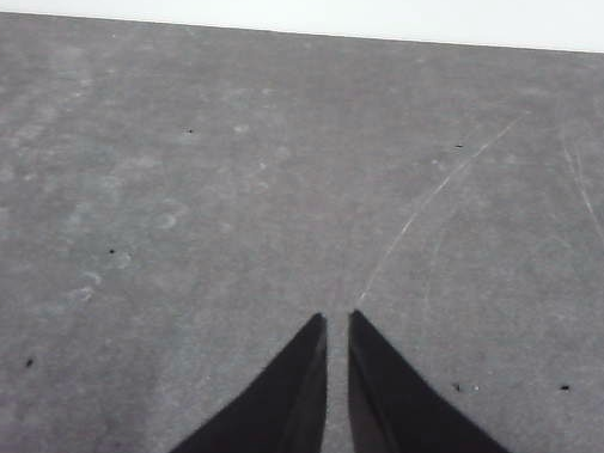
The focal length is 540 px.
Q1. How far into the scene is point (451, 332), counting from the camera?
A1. Close to 0.280 m.

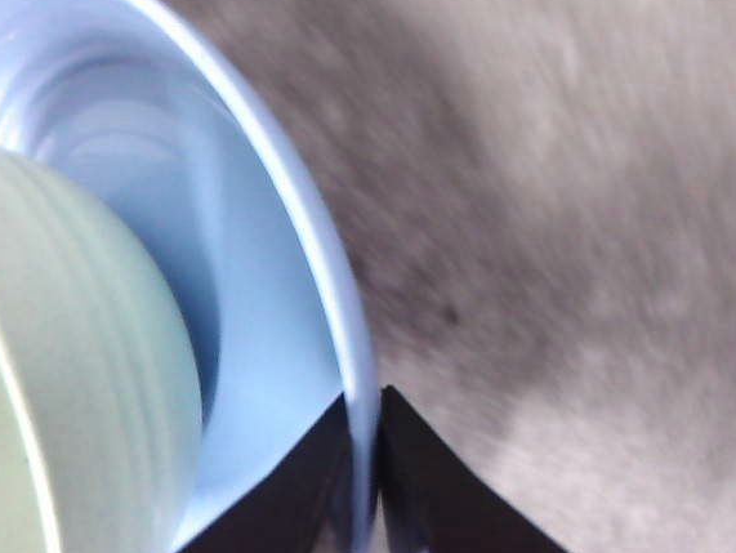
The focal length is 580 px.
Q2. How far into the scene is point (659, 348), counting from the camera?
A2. Close to 0.110 m.

